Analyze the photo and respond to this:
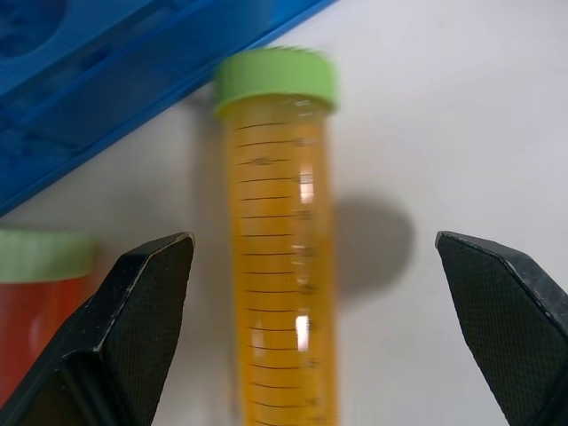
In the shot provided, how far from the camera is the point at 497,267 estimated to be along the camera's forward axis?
72 millimetres

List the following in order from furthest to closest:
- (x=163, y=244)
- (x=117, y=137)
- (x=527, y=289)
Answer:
1. (x=117, y=137)
2. (x=163, y=244)
3. (x=527, y=289)

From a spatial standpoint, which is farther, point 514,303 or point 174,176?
point 174,176

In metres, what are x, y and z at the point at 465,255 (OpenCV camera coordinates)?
(0.043, 0.010, 0.083)

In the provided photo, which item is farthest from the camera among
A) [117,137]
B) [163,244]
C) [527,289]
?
[117,137]

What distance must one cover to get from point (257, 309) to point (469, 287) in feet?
0.174

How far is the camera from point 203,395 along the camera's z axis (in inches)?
4.13

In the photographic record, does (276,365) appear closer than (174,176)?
Yes

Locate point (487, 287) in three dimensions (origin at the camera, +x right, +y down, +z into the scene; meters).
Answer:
(0.044, 0.016, 0.076)

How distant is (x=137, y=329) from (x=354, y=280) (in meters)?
0.066

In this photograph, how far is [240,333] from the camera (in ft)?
0.330

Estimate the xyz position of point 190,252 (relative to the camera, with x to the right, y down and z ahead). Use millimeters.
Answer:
(-26, 11, 97)

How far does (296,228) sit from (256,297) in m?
0.022

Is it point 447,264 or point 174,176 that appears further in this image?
point 174,176

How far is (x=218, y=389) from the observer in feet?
0.348

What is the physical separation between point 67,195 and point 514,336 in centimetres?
13.0

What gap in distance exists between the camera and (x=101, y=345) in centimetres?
5.6

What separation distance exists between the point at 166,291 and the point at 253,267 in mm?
24

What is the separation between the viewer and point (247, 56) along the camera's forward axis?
0.091m

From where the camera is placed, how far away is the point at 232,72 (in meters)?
0.093

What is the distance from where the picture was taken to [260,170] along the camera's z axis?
94 millimetres

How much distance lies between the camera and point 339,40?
11.7 cm

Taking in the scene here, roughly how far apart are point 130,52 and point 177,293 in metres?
0.059
